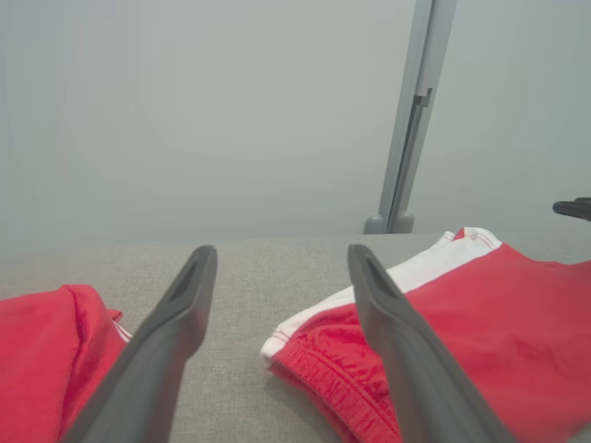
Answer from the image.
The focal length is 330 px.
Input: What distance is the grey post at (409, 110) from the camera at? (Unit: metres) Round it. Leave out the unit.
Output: 0.64
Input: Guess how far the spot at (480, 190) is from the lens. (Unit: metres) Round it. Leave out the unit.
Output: 0.76
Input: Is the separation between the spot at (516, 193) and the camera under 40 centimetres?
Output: Nope
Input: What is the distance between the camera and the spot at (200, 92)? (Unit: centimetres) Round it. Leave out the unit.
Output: 56
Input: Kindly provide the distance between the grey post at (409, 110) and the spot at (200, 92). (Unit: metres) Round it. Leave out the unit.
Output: 0.40
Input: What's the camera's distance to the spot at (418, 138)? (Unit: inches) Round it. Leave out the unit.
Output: 27
